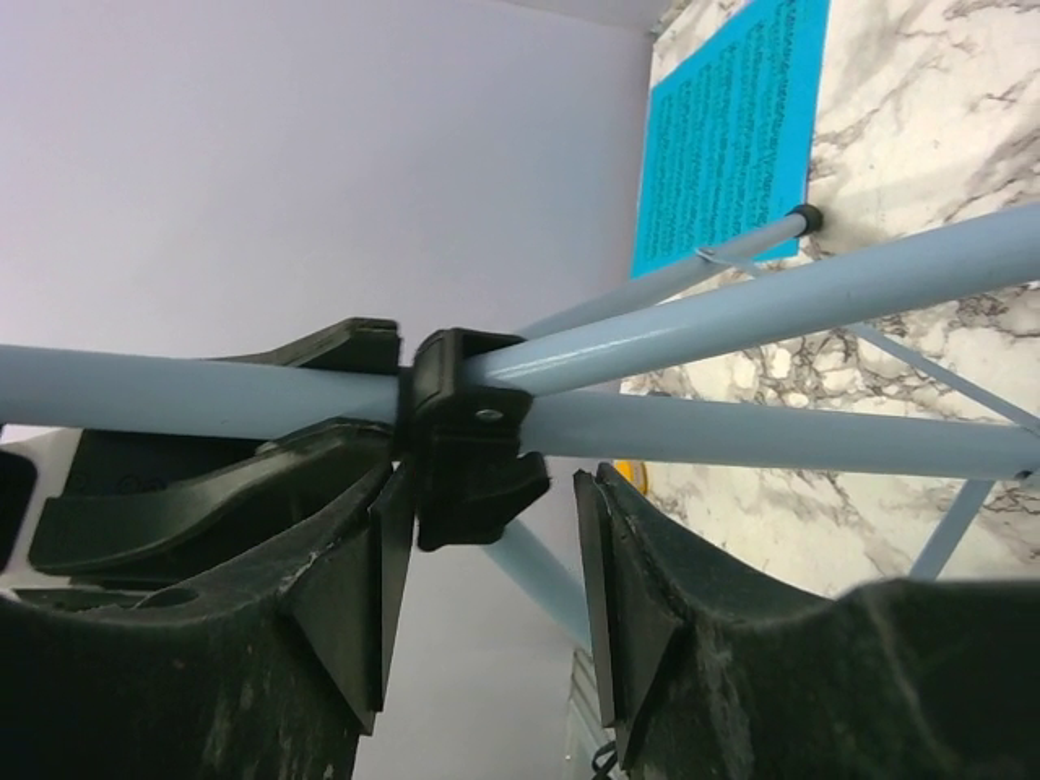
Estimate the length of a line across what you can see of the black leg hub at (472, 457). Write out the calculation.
Actual span ≈ 5.2 cm
Endpoints: (446, 331), (490, 541)
Apparent span = √((490 - 446)² + (541 - 331)²) = 215 px
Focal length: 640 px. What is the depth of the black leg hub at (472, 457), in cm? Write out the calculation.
Depth = focal length · actual span / apparent span = 640 · 5.2 / 215 = 15.5 cm
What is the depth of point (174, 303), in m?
0.67
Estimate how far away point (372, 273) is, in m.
0.70
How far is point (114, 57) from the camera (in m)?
0.63
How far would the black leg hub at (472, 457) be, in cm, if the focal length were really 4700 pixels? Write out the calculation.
Depth = focal length · actual span / apparent span = 4700 · 5.2 / 215 = 113.7 cm
